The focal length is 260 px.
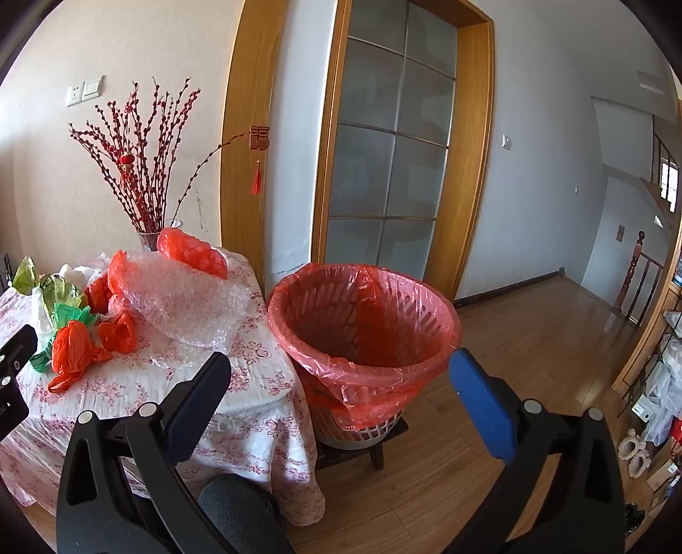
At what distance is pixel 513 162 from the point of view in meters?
1.399

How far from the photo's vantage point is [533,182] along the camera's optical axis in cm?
159.9

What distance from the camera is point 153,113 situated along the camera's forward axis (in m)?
0.423

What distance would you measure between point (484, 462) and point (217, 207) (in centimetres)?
142.0

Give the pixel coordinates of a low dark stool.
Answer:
(375, 452)

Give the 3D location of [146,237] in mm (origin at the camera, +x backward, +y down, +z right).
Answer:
(-523, -99, -483)

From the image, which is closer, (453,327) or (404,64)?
(453,327)

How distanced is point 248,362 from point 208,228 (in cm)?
75.7

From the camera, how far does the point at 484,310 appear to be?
5.921ft

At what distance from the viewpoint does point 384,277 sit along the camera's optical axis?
0.494m

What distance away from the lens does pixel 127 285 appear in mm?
255

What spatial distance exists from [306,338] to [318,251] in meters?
0.646

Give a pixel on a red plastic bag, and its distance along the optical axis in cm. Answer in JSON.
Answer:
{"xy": [367, 324], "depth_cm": 52.3}

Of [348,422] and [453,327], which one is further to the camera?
[453,327]

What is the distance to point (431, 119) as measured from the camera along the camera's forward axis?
4.426 feet

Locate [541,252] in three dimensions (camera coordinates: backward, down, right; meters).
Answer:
(-2.146, -0.255, 2.101)

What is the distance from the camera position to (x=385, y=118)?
1.251 metres

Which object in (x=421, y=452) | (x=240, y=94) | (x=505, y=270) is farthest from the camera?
(x=505, y=270)

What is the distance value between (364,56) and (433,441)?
1839 millimetres
